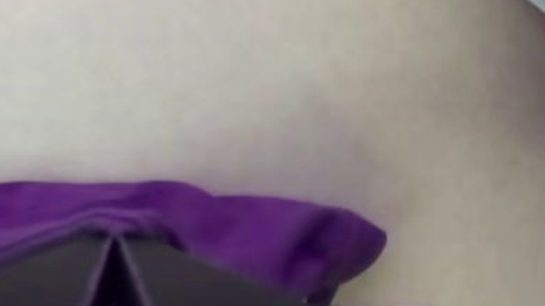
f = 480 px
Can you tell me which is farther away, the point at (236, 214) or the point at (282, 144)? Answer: point at (282, 144)
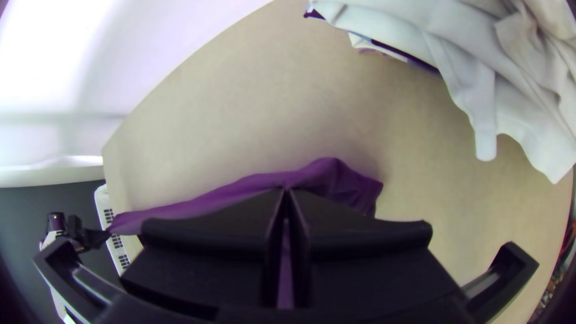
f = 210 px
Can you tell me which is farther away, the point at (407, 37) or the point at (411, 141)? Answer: point at (411, 141)
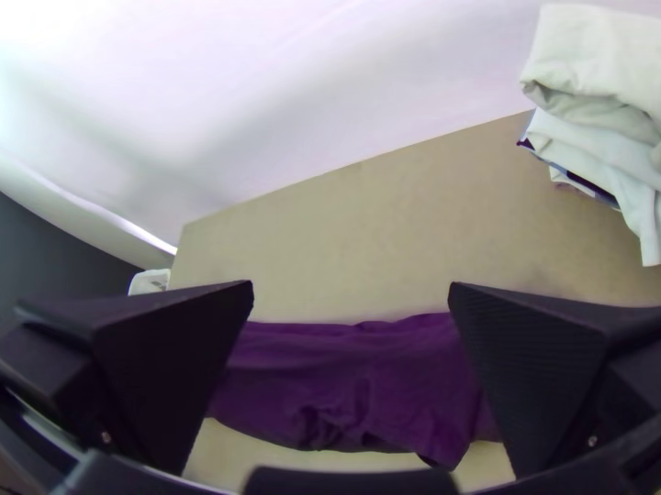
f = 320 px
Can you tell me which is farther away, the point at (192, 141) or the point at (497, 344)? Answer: point at (192, 141)
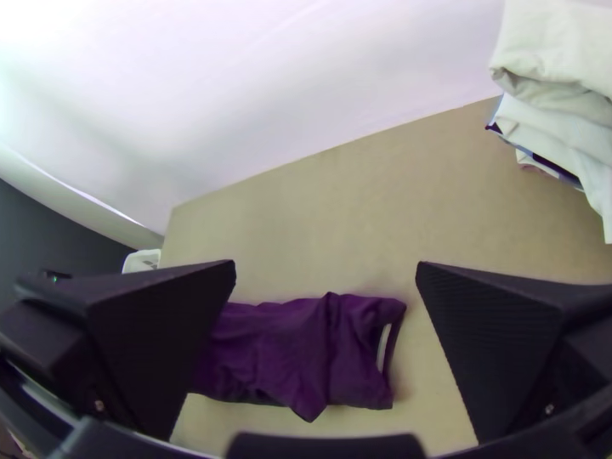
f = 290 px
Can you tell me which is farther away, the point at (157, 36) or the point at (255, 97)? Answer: point at (255, 97)
